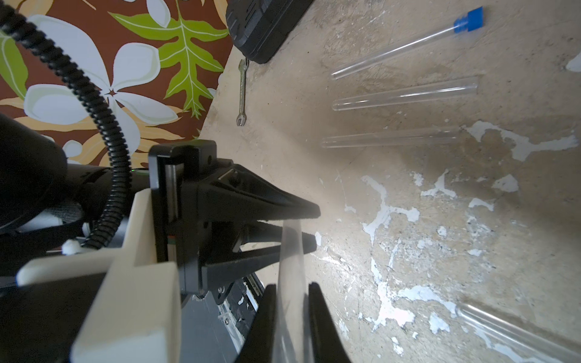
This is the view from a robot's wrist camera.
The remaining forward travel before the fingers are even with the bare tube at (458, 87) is 0.148 m.
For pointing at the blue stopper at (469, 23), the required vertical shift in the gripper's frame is up.
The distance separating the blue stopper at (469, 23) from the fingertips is 0.270 m.
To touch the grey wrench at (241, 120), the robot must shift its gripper 0.107 m left, 0.002 m up and 0.379 m forward.
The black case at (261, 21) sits 0.383 m from the gripper's fingertips.
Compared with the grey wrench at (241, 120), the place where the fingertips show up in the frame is lower.
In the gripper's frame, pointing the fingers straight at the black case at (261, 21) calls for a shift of 0.050 m left and 0.157 m up.
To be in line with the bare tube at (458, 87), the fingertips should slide 0.159 m right.
